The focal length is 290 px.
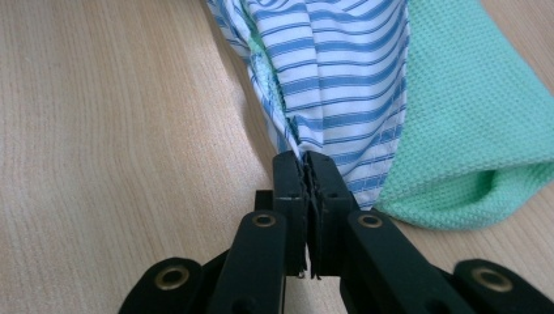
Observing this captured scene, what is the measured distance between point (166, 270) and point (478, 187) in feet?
0.435

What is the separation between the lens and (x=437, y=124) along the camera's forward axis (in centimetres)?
13.0

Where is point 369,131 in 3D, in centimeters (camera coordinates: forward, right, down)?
(10.6, 3.5, -0.9)

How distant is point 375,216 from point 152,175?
8.4 cm

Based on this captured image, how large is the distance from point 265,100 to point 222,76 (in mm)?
42

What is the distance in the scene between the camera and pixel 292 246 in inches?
2.97

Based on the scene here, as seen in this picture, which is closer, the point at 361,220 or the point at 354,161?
the point at 361,220

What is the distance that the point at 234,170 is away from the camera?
0.118m

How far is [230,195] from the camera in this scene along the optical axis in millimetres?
114

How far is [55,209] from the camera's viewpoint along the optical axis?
102 millimetres

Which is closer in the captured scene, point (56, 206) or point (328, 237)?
point (328, 237)

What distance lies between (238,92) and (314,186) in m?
0.065

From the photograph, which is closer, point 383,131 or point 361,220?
point 361,220

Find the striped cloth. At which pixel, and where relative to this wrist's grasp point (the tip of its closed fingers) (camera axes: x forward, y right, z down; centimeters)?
(340, 72), offset (0.2, 1.7, -4.0)

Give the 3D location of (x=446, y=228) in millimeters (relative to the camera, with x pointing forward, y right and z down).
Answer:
(123, 74, 31)

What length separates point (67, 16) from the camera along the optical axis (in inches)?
5.01

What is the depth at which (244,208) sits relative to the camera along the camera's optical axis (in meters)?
0.114

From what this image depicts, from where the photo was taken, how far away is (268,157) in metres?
0.118
